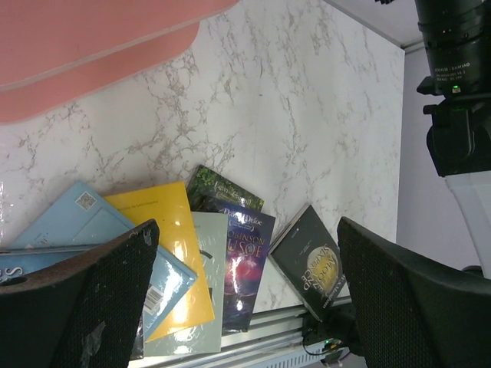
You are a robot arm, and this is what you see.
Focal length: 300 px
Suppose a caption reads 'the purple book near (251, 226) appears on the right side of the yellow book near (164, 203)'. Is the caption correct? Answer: yes
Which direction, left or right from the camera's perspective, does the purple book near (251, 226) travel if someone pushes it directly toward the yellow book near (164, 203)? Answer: left
